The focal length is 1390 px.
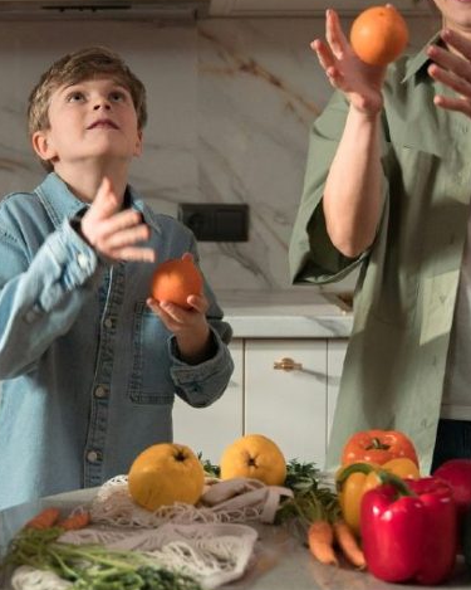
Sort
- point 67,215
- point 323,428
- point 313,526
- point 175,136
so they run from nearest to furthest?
point 313,526, point 67,215, point 323,428, point 175,136

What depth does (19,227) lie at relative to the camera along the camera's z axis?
6.16 ft

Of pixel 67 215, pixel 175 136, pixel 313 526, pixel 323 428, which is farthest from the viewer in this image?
pixel 175 136

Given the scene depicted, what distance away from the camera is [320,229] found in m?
1.95

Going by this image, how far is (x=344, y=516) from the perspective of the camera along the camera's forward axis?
141 cm

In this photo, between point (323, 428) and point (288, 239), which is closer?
point (323, 428)

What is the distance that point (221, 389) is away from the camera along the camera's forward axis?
6.21ft

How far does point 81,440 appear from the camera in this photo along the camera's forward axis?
1893 millimetres

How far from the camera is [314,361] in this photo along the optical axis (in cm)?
276

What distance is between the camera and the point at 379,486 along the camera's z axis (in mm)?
1297

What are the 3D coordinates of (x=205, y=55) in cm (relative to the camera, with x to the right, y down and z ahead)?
(-7, -57, 331)

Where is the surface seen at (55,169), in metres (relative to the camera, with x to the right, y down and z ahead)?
(-0.25, -0.17, 1.93)

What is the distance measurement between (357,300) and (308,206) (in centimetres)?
17

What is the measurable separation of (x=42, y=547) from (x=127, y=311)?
70 centimetres

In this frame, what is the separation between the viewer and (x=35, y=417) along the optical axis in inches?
73.3

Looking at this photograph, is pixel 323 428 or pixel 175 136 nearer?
pixel 323 428

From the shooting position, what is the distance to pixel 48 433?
1.86 meters

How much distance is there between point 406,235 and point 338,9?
1.35 metres

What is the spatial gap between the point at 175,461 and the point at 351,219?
0.55 metres

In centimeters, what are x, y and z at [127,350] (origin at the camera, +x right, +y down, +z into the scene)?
(-15, 8, 192)

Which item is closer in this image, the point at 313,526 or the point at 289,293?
the point at 313,526

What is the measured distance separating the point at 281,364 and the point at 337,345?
0.38 feet

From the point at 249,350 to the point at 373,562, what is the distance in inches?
58.3
